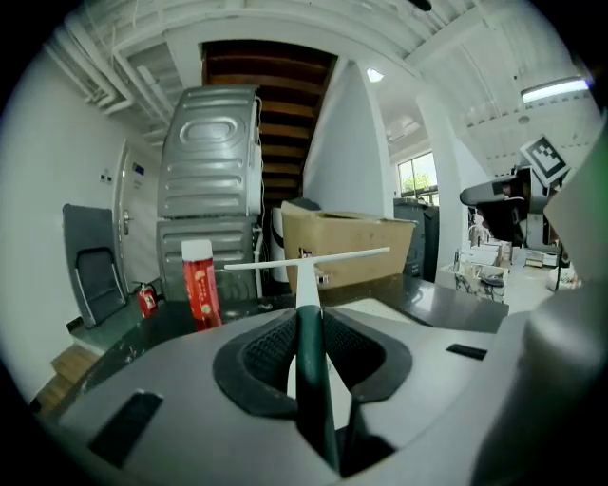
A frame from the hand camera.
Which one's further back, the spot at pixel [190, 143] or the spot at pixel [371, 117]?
the spot at pixel [371, 117]

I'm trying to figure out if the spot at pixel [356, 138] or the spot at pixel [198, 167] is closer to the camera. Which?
the spot at pixel [198, 167]

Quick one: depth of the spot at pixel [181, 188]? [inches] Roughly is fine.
21 inches

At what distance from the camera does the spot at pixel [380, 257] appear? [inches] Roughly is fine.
22 inches

